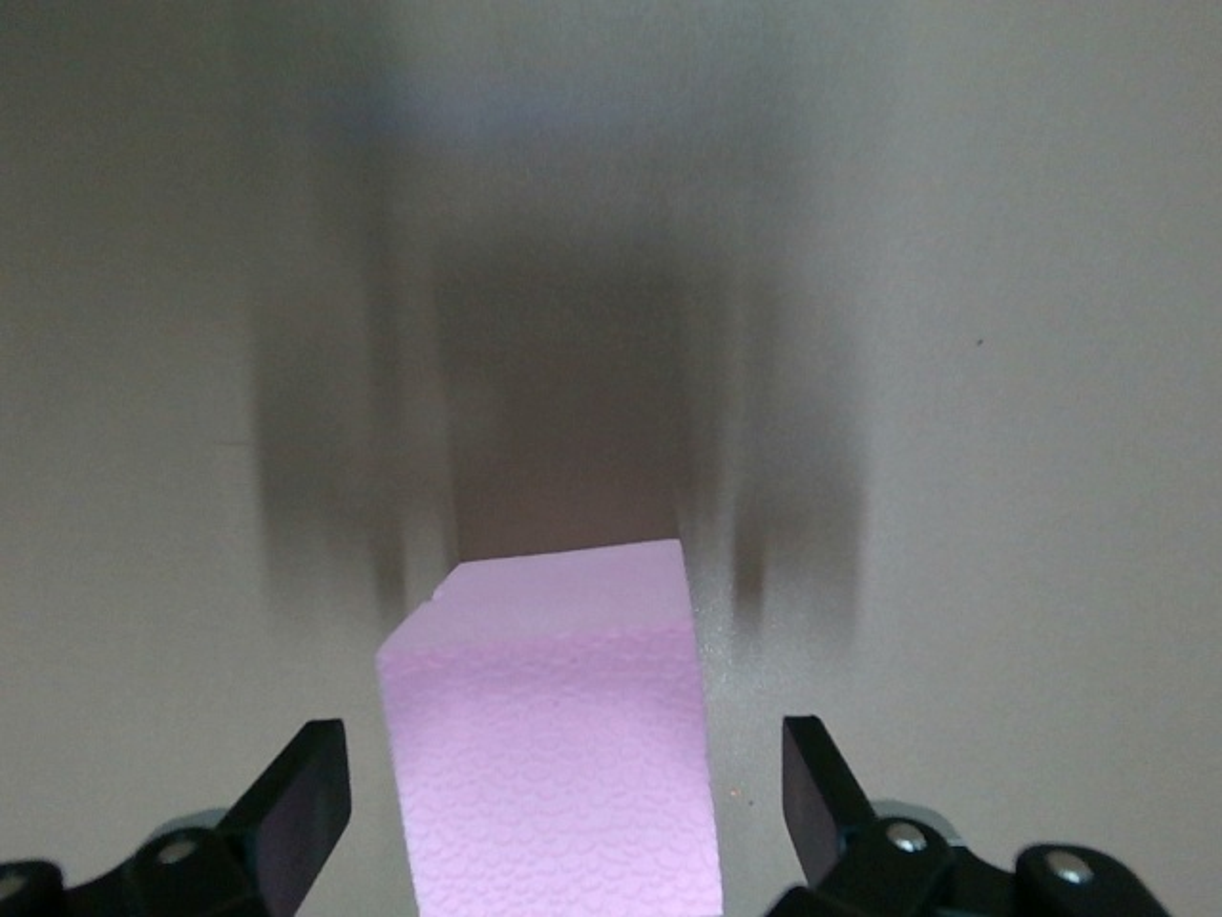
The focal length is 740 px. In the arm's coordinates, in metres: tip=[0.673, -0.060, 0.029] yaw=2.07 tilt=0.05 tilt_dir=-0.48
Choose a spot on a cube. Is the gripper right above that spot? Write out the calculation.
Cube: at (552, 738)
Where the gripper would land: (566, 730)
Offset right in the image ≈ 0.000 m
Offset up in the image ≈ 0.013 m
Image right, in the arm's axes = (cos(yaw), sin(yaw)) = (cos(2.07), sin(2.07)) = (-0.479, 0.878)
Image up, in the arm's axes = (-sin(yaw), cos(yaw)) = (-0.878, -0.479)
Move = offset right · image right + offset up · image up = 0.000 · (-0.479, 0.878) + 0.013 · (-0.878, -0.479) = (-0.011, -0.006) m
New position = tip + move = (0.673, -0.060) + (-0.011, -0.006) = (0.662, -0.066) m
Distance to move = √((-0.011)² + (-0.006)²) = 0.013 m
Lined up (within 0.02 m)? 0.013 < 0.02, so yes
